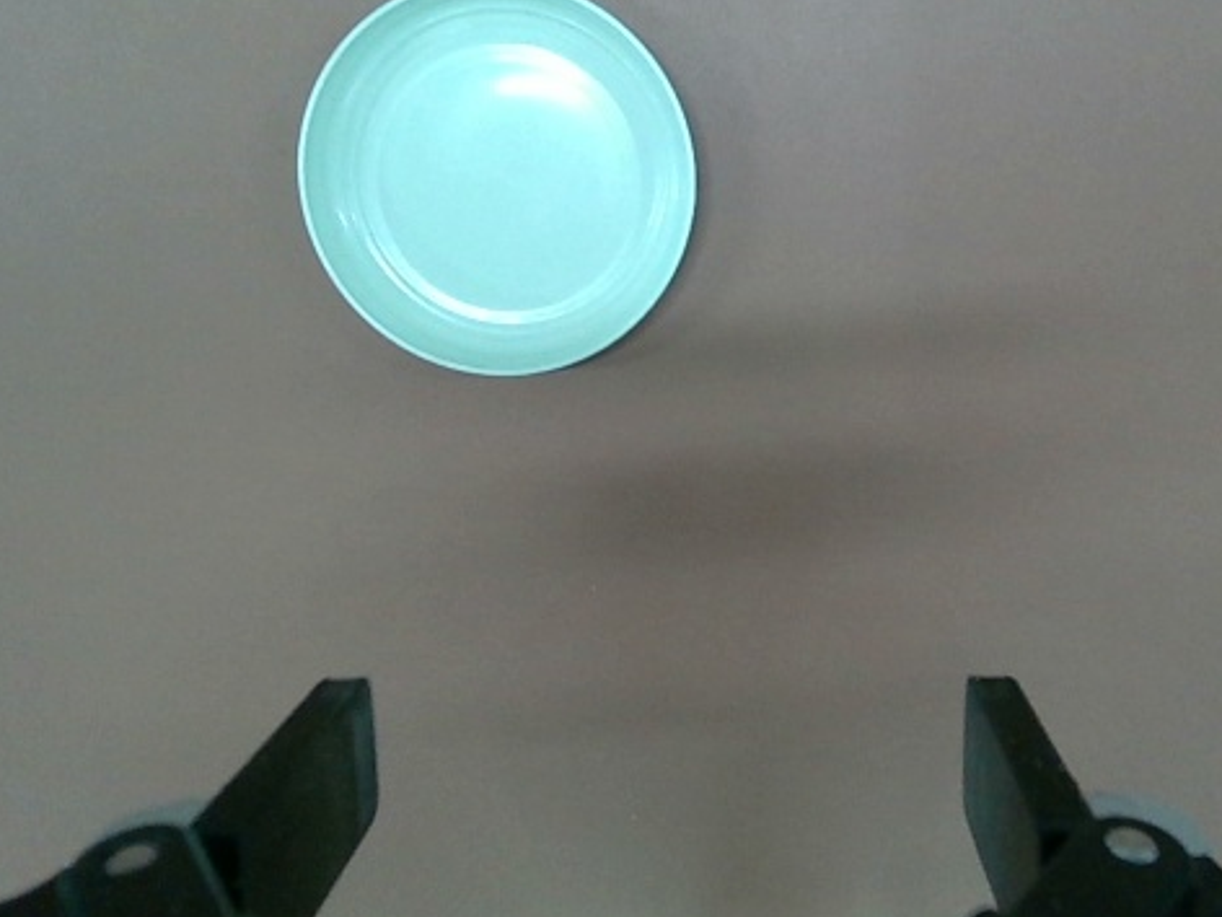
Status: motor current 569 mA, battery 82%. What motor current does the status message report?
569 mA
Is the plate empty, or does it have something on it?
The plate is empty.
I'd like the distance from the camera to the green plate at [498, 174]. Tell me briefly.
Somewhere near 515 millimetres.
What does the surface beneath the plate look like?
It is a plain, smooth, grey-brown surface.
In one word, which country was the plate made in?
Unknown
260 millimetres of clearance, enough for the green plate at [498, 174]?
Yes
